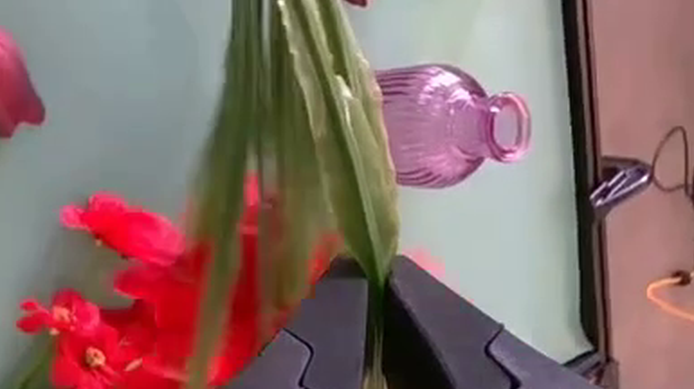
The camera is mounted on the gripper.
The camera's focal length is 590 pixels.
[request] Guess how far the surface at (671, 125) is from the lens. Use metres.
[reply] approximately 2.357 metres
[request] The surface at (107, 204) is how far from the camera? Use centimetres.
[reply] approximately 27.5 centimetres
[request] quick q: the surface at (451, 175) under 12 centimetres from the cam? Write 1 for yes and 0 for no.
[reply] 0
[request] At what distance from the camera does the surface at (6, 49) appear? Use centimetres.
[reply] approximately 22.8 centimetres
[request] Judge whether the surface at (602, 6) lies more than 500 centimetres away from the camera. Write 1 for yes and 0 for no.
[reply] 0
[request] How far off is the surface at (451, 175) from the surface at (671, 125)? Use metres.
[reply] approximately 2.435 metres
